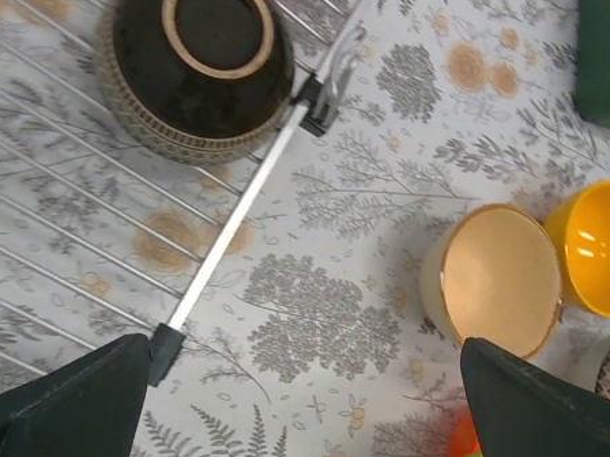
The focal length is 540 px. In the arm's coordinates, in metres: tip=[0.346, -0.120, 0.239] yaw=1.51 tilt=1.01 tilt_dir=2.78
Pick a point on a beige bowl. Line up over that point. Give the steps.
Beige bowl: at (490, 276)
Going straight down, the gripper lands at: (167, 331)
Error right in the picture: about 0.251 m
Error up in the picture: about 0.043 m
Picture right, in the arm's axes = (cos(yaw), sin(yaw)) = (cos(1.51), sin(1.51)) = (0.061, 0.998)
Picture up, in the arm's axes = (-sin(yaw), cos(yaw)) = (-0.998, 0.061)
Move = error right * picture right + error up * picture up = 0.251 * (0.061, 0.998) + 0.043 * (-0.998, 0.061) = (-0.028, 0.253) m
Target = tip + move = (0.346, -0.120) + (-0.028, 0.253) = (0.318, 0.133) m
Length of the move = sqrt((-0.028)^2 + 0.253^2) = 0.255 m
Lined up before the move (within 0.02 m)? 0.255 >= 0.02, so no
